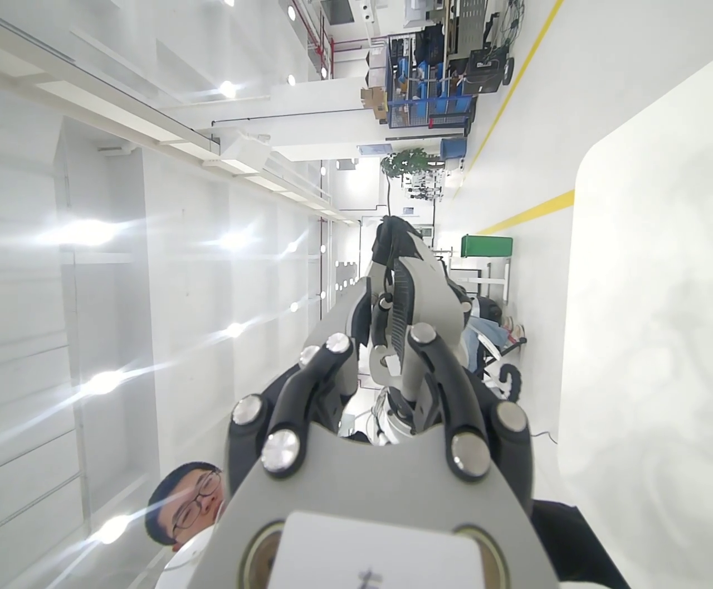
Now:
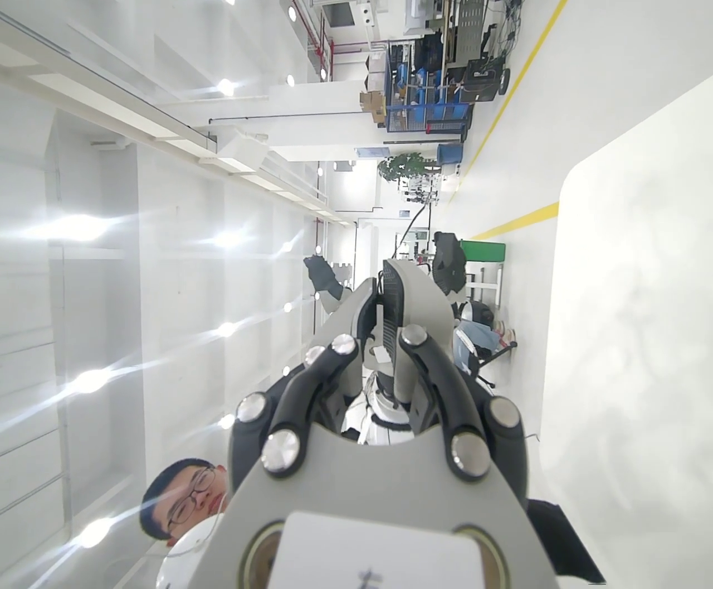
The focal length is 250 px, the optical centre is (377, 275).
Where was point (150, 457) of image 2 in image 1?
[163, 456]
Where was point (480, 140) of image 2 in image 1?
[484, 133]
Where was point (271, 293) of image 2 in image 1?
[277, 293]
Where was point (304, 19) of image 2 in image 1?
[303, 18]
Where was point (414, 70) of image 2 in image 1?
[415, 64]
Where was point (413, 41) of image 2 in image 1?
[414, 34]
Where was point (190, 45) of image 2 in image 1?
[191, 48]
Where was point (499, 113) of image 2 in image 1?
[503, 105]
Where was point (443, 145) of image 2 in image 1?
[446, 139]
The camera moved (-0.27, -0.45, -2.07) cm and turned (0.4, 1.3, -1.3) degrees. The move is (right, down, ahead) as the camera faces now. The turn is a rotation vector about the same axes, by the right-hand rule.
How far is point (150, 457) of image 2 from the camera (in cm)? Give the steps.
In image 1: (163, 456)
Lens distortion: small
With the camera's turn undone = (163, 456) rotated by (-0.4, -1.3, 1.3) degrees = (148, 457)
Shift in x = 148 − 150 = -2 px, too small to triangulate
Depth ≈ 390.6 cm
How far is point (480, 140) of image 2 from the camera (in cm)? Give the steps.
In image 1: (484, 133)
Lens distortion: small
With the camera's turn undone = (484, 133) rotated by (-0.4, -1.3, 1.3) degrees = (480, 139)
Shift in y = 139 − 140 = -1 px, too small to triangulate
Depth ≈ 388.5 cm
